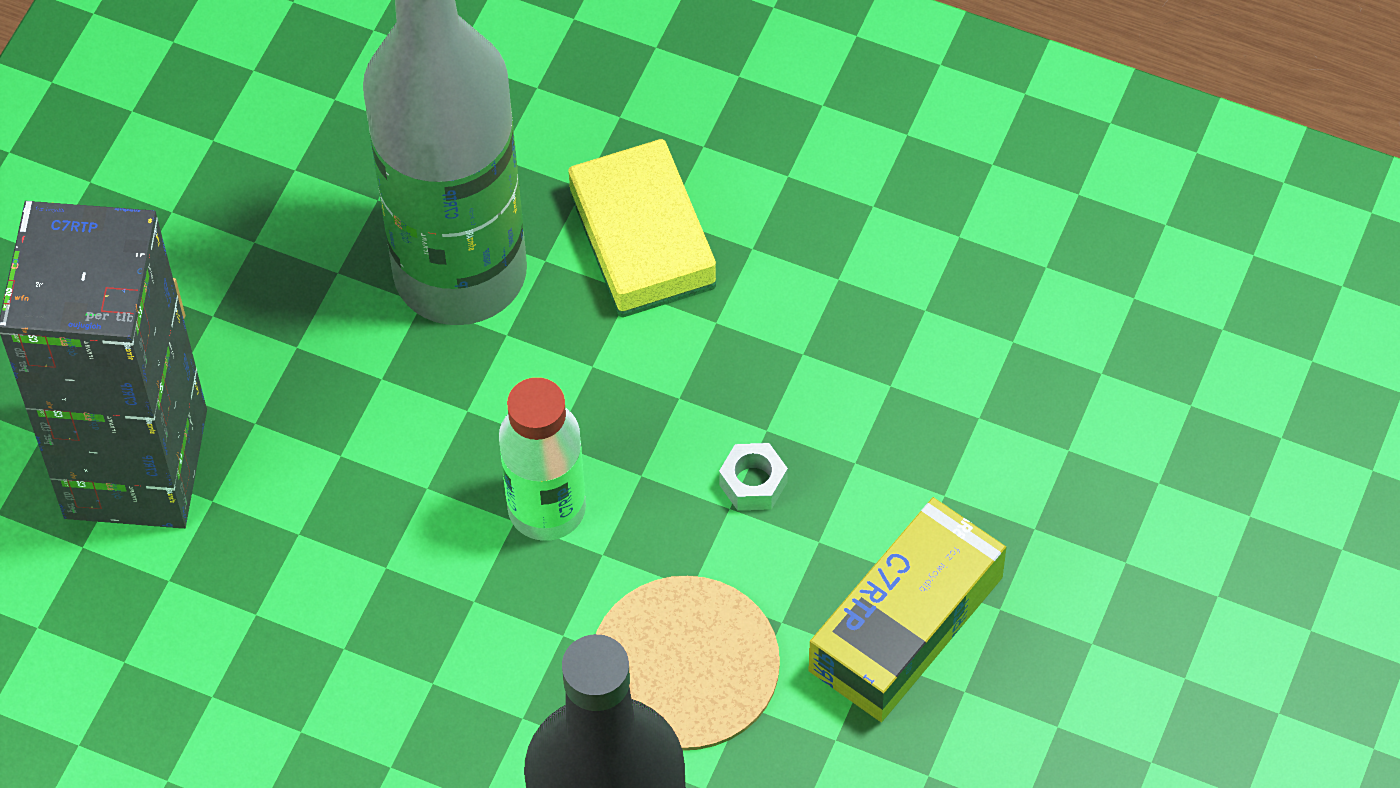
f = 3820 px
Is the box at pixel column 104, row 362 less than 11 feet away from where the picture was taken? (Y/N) Y
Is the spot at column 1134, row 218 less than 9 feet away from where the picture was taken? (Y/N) Y
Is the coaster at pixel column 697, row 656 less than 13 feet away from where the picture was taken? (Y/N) Y
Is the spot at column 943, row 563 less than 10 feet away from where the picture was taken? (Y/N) Y
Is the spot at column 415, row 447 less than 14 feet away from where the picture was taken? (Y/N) Y
